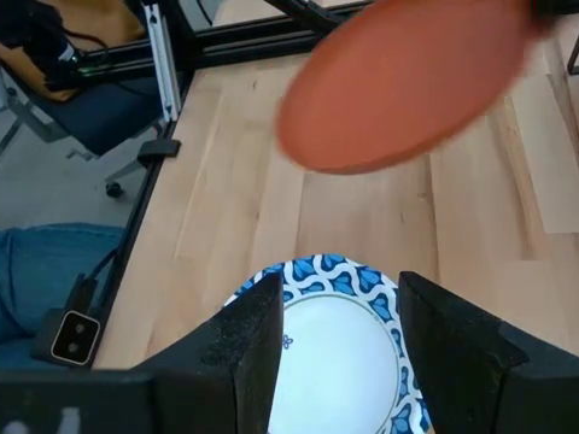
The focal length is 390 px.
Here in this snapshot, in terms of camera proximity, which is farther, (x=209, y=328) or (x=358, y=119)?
(x=358, y=119)

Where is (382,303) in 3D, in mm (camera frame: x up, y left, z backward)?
(-70, -76, -313)

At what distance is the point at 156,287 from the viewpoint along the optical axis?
1.378ft

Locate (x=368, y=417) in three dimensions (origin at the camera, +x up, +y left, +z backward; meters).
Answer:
(-0.154, -0.061, -0.295)

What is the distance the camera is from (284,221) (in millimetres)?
421

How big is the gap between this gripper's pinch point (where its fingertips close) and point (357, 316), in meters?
0.24

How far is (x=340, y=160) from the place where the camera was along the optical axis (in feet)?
0.82

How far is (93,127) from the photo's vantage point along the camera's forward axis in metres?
1.12

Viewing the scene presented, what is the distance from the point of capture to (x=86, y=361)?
0.38 m

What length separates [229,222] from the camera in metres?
0.44

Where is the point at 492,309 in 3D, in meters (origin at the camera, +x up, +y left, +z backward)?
(-0.077, -0.169, -0.316)

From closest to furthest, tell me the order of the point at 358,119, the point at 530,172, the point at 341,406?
the point at 358,119 → the point at 341,406 → the point at 530,172

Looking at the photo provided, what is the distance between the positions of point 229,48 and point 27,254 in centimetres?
42.6

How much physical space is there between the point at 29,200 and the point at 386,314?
202.8 cm

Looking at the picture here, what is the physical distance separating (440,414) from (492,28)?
24.1 centimetres

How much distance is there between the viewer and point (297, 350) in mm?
340

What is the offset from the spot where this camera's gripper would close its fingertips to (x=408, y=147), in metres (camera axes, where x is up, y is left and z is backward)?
(0.060, -0.054, -0.118)

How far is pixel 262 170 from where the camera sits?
467 millimetres

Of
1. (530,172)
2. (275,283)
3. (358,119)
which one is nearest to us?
(275,283)

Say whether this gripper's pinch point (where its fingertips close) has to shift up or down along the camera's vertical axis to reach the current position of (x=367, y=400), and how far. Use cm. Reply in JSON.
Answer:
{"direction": "down", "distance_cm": 12.5}

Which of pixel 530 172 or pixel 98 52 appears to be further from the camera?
pixel 98 52

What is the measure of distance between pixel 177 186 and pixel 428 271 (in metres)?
0.31

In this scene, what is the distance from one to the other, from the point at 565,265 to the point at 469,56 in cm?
20.2

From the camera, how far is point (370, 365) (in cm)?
31.3

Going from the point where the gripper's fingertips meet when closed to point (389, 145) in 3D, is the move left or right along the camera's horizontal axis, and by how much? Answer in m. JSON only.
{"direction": "right", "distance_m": 0.045}

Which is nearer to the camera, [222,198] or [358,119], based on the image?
[358,119]

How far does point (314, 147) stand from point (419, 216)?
0.16 m
